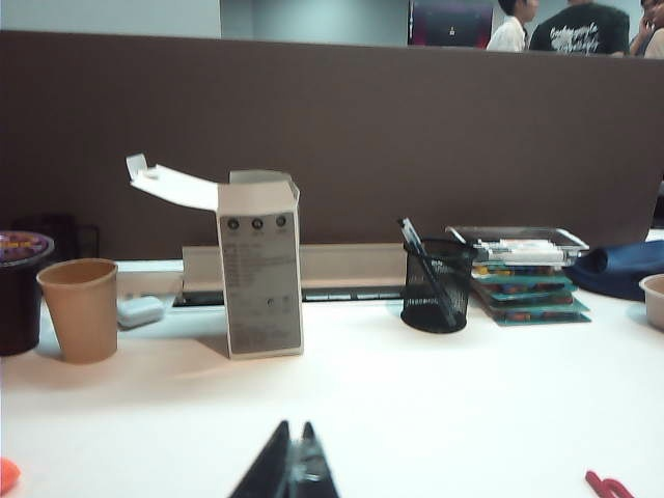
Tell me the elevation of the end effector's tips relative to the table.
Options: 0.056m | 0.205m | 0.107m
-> 0.205m
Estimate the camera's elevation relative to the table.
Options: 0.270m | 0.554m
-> 0.270m
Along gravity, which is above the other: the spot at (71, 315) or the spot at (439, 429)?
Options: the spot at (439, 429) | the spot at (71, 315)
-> the spot at (71, 315)
